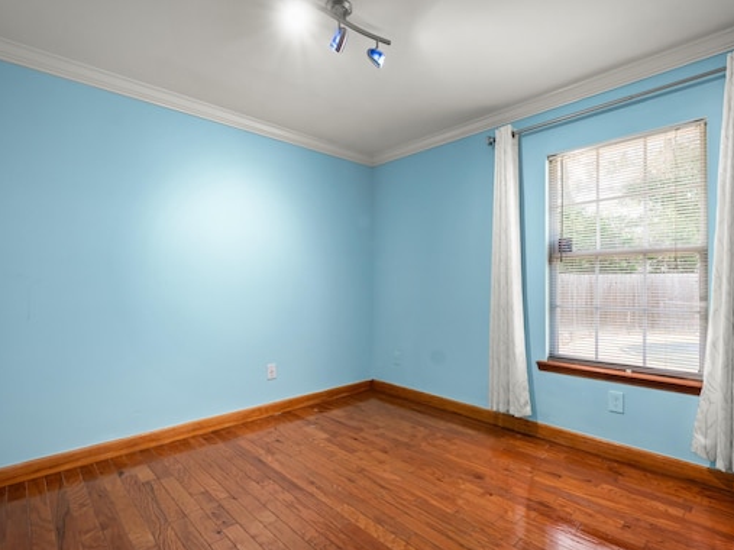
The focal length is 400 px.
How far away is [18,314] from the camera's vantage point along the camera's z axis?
2478 millimetres

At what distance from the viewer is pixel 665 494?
212 cm

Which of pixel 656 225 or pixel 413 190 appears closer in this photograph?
pixel 656 225

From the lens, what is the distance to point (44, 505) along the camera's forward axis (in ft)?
7.07

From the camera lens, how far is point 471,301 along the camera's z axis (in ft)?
11.4

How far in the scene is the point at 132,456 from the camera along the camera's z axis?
2.75m

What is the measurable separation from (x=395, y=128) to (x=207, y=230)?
188 centimetres

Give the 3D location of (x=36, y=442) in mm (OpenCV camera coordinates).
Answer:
(-2002, 1021, 2503)

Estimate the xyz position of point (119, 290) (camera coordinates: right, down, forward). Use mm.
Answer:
(-1704, 109, 2843)

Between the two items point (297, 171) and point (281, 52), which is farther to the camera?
point (297, 171)

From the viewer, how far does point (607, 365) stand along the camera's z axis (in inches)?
106

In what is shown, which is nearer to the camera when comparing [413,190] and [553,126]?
[553,126]

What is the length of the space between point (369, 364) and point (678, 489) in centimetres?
287

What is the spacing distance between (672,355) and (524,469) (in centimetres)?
118

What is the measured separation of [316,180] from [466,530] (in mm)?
3225

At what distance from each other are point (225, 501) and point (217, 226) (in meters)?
2.04

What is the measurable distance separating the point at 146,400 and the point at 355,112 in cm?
273

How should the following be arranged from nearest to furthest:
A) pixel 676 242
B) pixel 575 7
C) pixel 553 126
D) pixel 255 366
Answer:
pixel 575 7 → pixel 676 242 → pixel 553 126 → pixel 255 366

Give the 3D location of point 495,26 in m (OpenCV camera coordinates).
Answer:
(0.71, -1.35, 2.18)

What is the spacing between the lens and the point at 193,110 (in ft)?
10.5

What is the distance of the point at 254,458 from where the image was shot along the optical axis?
270cm

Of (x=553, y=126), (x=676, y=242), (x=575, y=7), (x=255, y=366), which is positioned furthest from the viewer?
(x=255, y=366)

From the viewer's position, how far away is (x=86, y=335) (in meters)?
2.70
